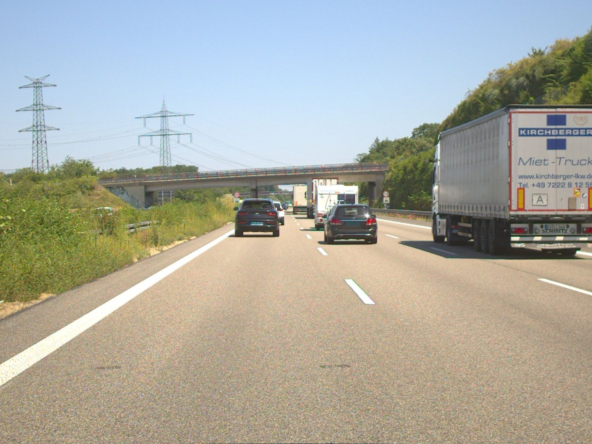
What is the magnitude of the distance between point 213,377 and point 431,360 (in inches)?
94.1

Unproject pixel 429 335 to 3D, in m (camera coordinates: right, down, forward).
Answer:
(1.55, 1.31, 14.75)

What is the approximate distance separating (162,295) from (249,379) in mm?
9978

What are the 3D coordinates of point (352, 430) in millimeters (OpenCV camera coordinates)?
(387, 1408, 8625)

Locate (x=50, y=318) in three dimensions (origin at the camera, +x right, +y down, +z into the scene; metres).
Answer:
(-3.21, 1.25, 16.58)

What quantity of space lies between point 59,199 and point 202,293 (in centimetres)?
722

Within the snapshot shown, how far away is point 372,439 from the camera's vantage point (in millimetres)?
8181

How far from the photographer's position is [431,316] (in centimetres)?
1719

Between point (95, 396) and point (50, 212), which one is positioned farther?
point (50, 212)

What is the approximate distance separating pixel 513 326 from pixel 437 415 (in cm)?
665

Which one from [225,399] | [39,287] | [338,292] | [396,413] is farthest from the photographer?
[338,292]

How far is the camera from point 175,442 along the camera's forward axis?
318 inches

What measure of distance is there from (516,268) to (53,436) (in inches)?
849

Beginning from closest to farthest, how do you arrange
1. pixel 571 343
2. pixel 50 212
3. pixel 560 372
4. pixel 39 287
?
1. pixel 560 372
2. pixel 571 343
3. pixel 39 287
4. pixel 50 212

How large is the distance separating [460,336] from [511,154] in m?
20.5

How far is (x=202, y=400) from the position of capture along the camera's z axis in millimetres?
9817

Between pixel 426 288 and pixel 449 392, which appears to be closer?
pixel 449 392

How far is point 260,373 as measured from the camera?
11397 mm

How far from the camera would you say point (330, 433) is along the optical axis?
8373 millimetres

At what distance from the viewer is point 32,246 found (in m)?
23.1

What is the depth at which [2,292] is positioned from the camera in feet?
63.7

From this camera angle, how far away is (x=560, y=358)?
496 inches

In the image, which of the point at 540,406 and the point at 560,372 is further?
the point at 560,372
